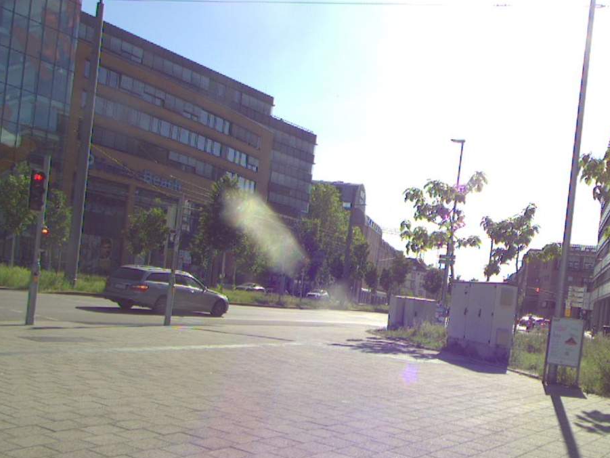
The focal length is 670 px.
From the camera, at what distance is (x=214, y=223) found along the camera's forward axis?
36.6m

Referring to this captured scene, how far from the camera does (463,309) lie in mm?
17418

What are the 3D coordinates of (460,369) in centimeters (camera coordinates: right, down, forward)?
(324, 280, 1348)

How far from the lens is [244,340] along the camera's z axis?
15893 mm

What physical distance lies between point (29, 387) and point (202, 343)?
6.68 meters

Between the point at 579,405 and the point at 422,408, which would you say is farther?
the point at 579,405

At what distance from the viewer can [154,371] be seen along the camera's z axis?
31.4 feet

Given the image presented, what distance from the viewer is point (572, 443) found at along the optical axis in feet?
21.5

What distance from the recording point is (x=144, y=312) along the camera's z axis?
24003mm

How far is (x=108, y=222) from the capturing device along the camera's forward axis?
8011 centimetres

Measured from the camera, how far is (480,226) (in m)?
32.7

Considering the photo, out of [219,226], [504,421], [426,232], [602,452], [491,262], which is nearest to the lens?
[602,452]

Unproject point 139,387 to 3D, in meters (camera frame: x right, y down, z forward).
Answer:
(-1.93, 1.81, 8.17)

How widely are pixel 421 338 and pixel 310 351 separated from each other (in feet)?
27.9

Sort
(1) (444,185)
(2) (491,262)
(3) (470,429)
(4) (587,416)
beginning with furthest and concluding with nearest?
1. (2) (491,262)
2. (1) (444,185)
3. (4) (587,416)
4. (3) (470,429)

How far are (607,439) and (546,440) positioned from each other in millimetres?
962

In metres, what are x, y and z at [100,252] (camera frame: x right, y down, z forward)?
(-22.25, 2.77, 79.06)

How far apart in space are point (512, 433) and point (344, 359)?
673 centimetres

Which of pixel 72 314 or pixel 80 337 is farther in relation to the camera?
pixel 72 314

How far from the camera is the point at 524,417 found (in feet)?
26.3

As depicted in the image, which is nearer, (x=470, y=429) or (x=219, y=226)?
(x=470, y=429)

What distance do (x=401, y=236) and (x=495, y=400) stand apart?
15060 millimetres

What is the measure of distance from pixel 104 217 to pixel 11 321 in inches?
2554
